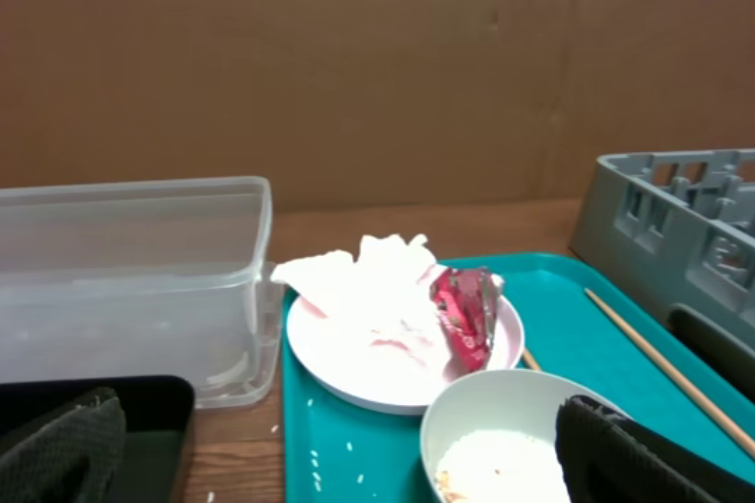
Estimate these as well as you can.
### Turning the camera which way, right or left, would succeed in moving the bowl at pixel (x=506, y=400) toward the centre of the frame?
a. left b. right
b

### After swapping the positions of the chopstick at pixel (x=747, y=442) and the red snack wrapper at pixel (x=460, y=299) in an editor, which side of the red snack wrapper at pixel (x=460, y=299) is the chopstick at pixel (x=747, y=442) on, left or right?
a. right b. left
b

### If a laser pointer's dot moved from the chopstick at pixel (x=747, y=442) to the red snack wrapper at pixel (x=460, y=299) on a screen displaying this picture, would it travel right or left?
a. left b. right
a

